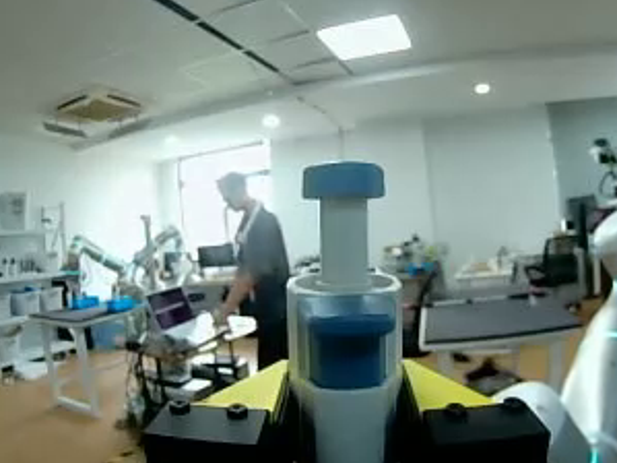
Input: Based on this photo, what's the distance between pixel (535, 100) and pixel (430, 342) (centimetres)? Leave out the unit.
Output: 397
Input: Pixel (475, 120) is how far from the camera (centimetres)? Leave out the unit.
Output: 488
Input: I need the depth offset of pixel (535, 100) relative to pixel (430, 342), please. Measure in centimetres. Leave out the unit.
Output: 271
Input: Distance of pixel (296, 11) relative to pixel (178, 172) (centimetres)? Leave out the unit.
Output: 415
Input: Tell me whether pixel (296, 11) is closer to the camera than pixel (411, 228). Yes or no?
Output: yes
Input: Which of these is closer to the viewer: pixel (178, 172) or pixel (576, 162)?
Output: pixel (576, 162)
